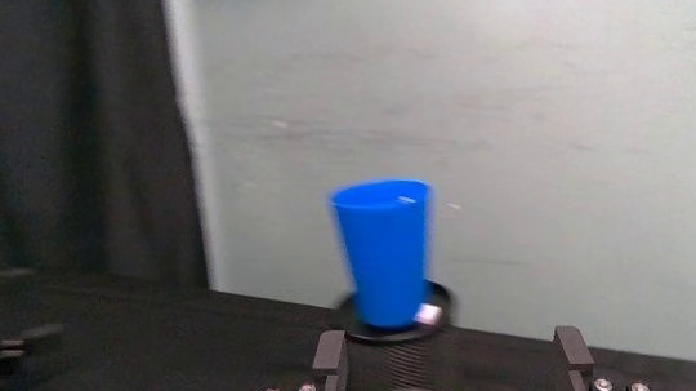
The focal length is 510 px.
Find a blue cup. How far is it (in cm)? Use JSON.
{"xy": [382, 214], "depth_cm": 28.4}
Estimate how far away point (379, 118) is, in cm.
82.5
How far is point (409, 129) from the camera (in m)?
0.809
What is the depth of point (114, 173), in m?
0.871
